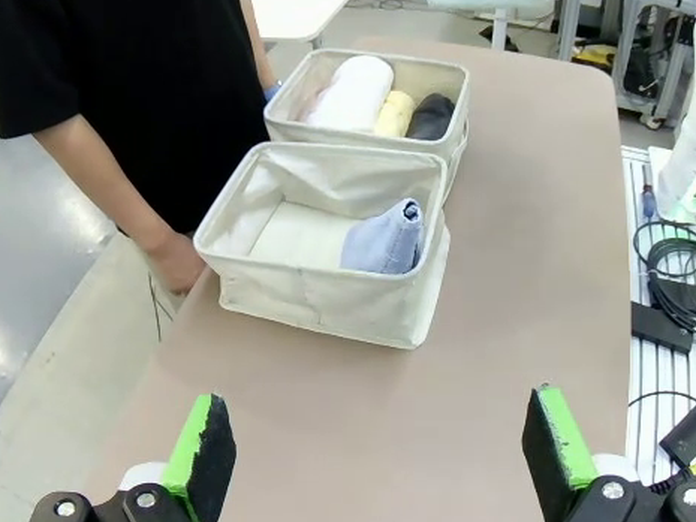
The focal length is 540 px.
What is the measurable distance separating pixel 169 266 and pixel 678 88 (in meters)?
2.559

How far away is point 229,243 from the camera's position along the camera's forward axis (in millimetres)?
745

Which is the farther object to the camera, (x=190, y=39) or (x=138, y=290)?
(x=138, y=290)

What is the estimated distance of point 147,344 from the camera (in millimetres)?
1759

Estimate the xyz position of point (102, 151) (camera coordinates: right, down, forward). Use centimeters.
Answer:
(-35.0, -15.5, 70.8)

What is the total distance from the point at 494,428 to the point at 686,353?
0.436m

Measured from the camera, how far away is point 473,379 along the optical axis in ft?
2.063

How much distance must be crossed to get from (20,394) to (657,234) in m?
1.976

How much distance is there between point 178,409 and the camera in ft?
2.047

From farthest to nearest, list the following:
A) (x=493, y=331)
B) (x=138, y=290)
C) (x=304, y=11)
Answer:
1. (x=138, y=290)
2. (x=304, y=11)
3. (x=493, y=331)

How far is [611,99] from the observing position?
39.21 inches

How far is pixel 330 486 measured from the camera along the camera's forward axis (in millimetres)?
555

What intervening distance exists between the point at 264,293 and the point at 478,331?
27.3 centimetres

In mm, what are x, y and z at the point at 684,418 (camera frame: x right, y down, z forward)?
(513, 242, 693)

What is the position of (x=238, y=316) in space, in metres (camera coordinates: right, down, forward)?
(-0.146, 0.074, 0.710)

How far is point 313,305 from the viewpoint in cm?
64.5

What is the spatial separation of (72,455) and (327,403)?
128.9cm

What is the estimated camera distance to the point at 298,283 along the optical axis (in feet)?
2.020

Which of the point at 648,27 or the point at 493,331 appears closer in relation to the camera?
the point at 493,331

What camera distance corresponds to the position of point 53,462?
1468mm

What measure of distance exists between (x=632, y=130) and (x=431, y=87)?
2034mm

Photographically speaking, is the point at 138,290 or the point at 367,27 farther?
the point at 367,27

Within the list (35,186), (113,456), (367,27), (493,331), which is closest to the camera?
(113,456)
